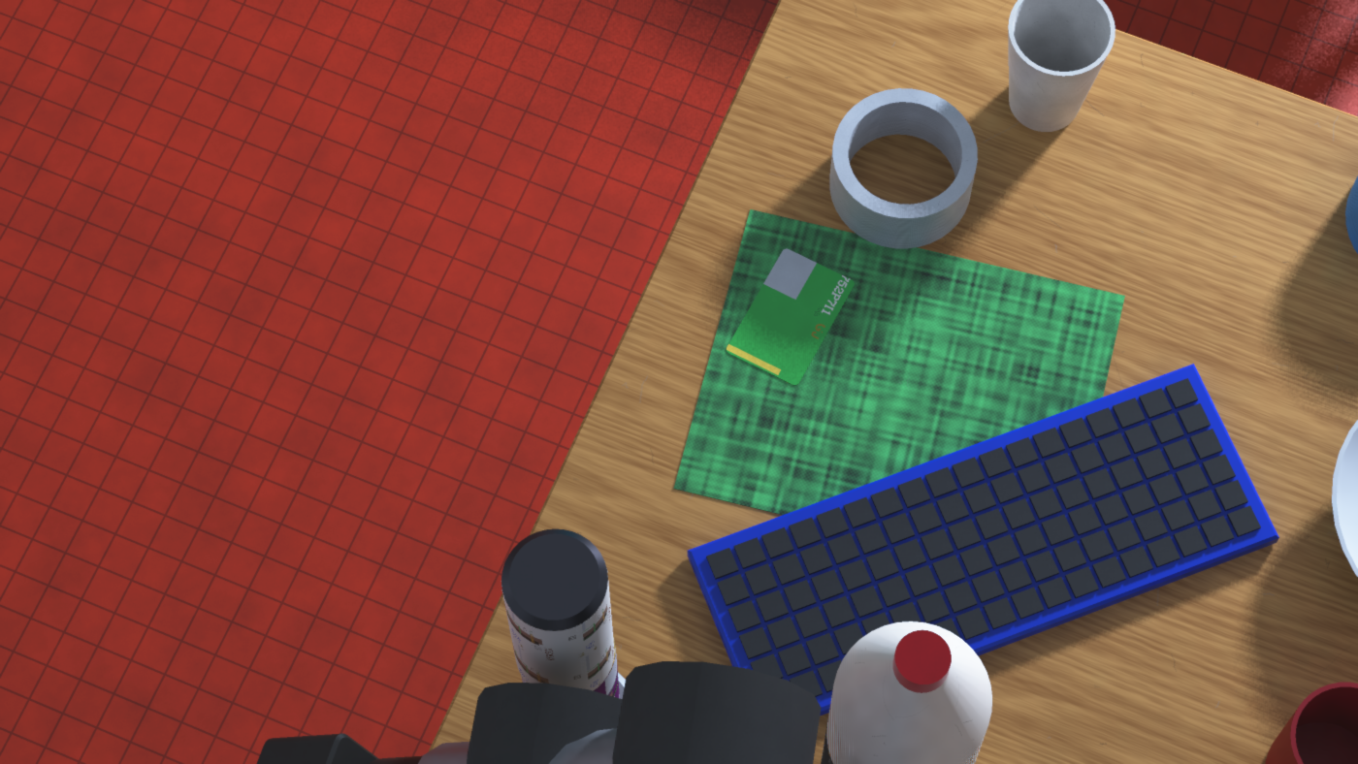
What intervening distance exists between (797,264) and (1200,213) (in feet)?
0.905

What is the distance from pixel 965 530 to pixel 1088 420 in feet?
0.369

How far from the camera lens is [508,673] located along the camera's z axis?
6.070ft

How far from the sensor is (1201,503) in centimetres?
187.3

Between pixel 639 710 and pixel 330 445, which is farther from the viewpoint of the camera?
pixel 330 445

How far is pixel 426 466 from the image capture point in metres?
2.552

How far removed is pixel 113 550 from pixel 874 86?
88.4 centimetres

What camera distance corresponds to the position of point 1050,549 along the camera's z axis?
1.865m

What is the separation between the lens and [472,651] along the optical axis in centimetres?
248.9

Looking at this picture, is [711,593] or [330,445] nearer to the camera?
[711,593]

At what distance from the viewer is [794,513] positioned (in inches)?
73.81

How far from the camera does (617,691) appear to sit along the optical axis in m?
1.627

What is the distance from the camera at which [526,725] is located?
145.3 centimetres

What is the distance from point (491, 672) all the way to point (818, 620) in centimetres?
21.0

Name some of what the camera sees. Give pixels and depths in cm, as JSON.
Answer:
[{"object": "cup", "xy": [1058, 48], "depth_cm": 198.2}]

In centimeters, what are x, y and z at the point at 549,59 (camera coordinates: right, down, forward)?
(-12.0, -30.0, 270.3)

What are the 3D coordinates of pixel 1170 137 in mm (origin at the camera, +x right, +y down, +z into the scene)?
(336, -168, 1991)
